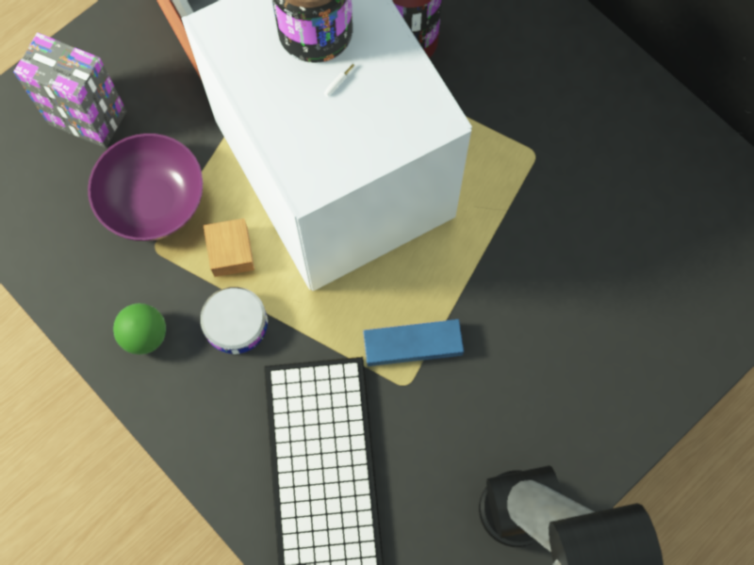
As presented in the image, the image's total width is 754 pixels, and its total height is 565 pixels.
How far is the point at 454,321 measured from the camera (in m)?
1.414

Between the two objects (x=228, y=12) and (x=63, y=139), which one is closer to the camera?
(x=228, y=12)

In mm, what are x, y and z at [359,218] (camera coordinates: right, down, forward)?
(-21, -76, 1292)

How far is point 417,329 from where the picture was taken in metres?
1.411

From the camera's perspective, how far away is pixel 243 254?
56.27 inches

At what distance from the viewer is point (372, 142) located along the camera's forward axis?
1.217m

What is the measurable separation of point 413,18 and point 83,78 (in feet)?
1.430

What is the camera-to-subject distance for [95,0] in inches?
93.18

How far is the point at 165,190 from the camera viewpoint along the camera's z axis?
58.73 inches

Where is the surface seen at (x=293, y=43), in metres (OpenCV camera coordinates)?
(-0.094, -0.268, 1.211)

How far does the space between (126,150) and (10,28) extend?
104.6 cm

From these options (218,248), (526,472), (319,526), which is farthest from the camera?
(218,248)

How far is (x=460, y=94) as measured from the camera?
153.9 cm

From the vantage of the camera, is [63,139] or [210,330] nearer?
[210,330]

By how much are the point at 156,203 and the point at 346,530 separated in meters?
0.515

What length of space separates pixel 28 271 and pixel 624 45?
89.9 centimetres

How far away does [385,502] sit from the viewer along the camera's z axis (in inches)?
53.84
